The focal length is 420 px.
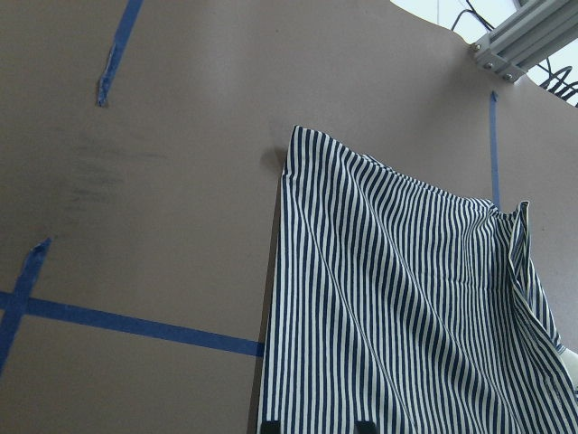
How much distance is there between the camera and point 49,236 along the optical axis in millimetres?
264

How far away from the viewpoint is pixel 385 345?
340 millimetres

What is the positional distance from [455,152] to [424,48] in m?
0.130

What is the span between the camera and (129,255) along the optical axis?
28.1cm

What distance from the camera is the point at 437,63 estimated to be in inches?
19.04

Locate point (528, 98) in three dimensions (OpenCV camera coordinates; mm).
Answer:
(311, -158, 544)

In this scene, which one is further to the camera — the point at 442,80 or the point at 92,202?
the point at 442,80

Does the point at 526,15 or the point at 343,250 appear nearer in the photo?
the point at 343,250

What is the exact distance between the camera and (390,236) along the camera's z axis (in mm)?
377

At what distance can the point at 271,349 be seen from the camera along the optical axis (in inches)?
11.87

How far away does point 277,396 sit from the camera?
0.293m

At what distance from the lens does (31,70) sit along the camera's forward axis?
290mm

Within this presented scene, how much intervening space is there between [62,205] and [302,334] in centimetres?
18.9

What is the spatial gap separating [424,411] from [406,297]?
3.57 inches

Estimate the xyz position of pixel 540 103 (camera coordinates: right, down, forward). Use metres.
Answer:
(0.332, -0.153, 0.553)

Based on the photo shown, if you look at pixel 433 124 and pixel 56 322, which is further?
pixel 433 124

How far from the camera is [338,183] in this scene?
0.361 m

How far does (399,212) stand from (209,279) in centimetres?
18.8

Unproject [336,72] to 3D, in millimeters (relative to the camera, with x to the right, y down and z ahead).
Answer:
(46, -144, 414)

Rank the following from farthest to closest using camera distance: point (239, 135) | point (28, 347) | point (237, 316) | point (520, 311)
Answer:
point (520, 311)
point (239, 135)
point (237, 316)
point (28, 347)

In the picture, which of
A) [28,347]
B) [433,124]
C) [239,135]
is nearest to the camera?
[28,347]

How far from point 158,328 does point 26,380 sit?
0.077 m

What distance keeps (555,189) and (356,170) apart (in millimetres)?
297
